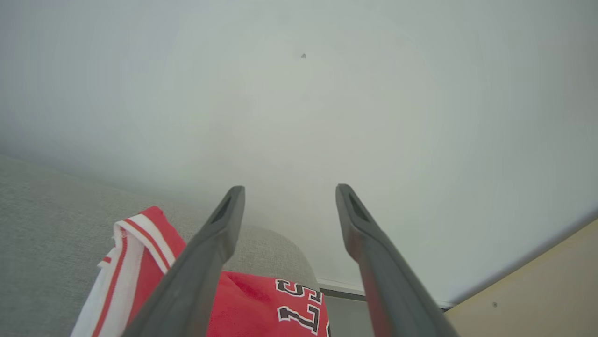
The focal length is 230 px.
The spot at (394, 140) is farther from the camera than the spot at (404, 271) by 12.5 inches.
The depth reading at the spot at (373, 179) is 16.5 inches.
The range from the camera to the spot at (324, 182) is 16.1 inches.
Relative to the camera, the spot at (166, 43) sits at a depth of 10.9 inches.
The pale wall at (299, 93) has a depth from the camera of 12.9 inches.
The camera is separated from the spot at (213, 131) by 13.4 inches.
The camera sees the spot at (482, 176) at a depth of 17.6 inches.
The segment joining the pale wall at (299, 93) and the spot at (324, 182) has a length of 6.2 inches.
